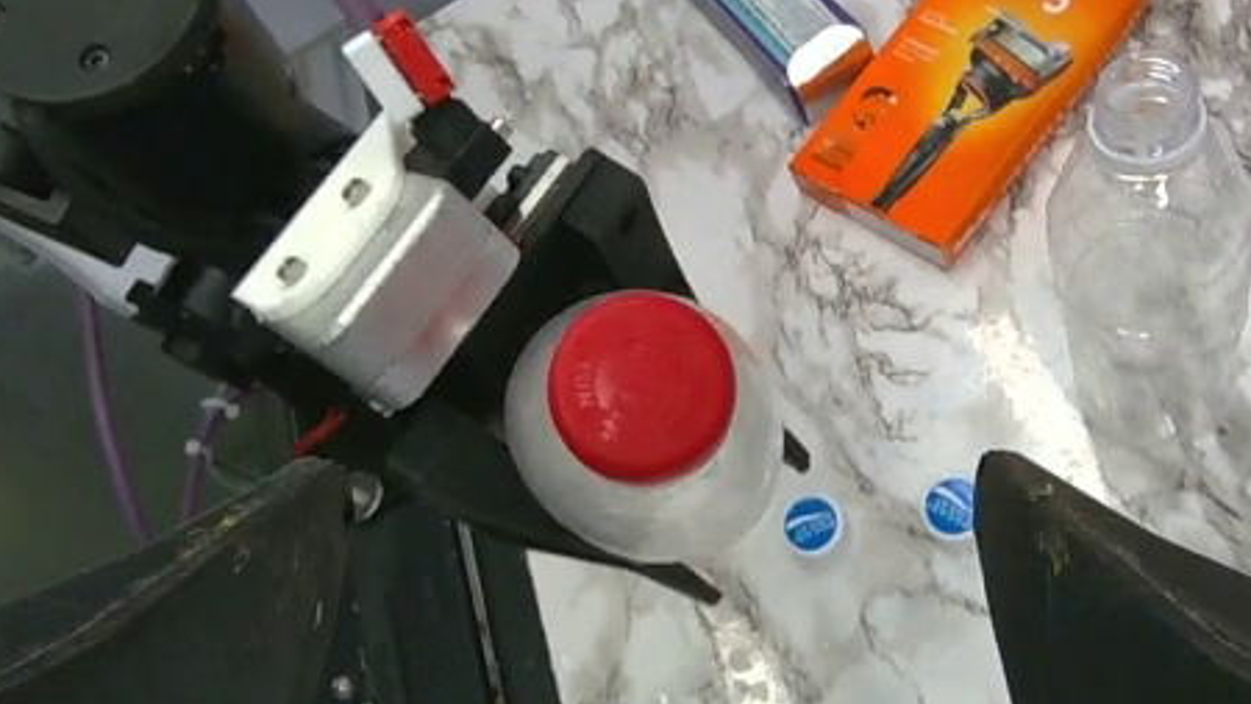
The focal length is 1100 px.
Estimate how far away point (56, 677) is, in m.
0.082
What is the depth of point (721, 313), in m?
0.568
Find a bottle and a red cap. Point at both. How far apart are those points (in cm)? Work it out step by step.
Bottle: at (1155, 204), depth ≈ 31.2 cm
Red cap: at (643, 379), depth ≈ 17.8 cm
Offset across the image ≈ 14.7 cm
Depth offset = 31.2 - 17.8 = 13.4 cm
Total distance = √(offset across the image² + depth offset²) = √(14.7² + 13.4²) = 19.9 cm
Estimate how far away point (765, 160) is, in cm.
59.9
